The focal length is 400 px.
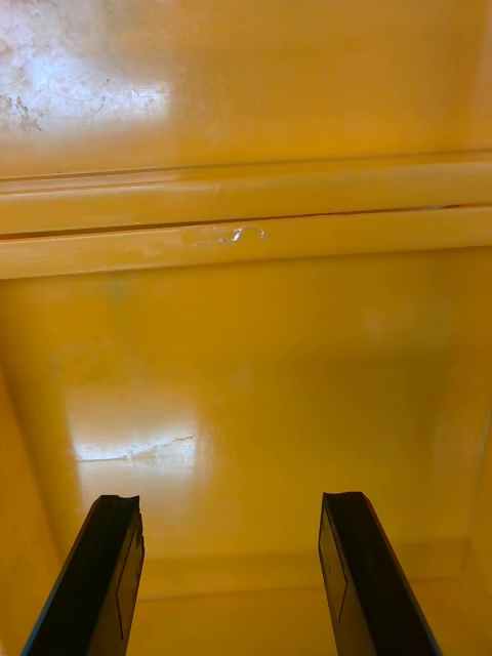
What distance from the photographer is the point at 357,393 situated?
24.8 cm

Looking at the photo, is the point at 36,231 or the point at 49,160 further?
the point at 49,160

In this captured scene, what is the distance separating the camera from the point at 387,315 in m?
0.23

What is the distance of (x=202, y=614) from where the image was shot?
300 millimetres

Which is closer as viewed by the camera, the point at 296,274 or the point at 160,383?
the point at 296,274

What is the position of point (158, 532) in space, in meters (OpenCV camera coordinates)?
(-0.055, 0.153, 0.285)

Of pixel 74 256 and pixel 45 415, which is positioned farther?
pixel 45 415

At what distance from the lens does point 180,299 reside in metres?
0.23

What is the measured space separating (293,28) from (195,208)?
0.354 feet

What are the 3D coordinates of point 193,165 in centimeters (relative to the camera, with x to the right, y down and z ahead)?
(-2.2, -7.7, 20.2)

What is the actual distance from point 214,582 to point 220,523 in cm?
5.9

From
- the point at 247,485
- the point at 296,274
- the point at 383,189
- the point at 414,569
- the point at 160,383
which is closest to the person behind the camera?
the point at 383,189

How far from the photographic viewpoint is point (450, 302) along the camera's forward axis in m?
0.23

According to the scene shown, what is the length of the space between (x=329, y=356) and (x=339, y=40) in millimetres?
161

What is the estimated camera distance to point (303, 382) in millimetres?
245

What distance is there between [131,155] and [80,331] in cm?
10.2

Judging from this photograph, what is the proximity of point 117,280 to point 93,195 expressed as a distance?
81 millimetres

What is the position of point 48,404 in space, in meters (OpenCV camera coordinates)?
(-0.116, 0.053, 0.248)

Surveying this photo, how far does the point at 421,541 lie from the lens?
29.1 cm

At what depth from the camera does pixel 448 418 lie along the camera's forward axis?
256 millimetres

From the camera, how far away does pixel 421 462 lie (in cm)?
26.7

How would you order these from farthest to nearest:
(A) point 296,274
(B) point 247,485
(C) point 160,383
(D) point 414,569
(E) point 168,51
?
(D) point 414,569
(B) point 247,485
(C) point 160,383
(A) point 296,274
(E) point 168,51

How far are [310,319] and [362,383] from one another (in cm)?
5.5
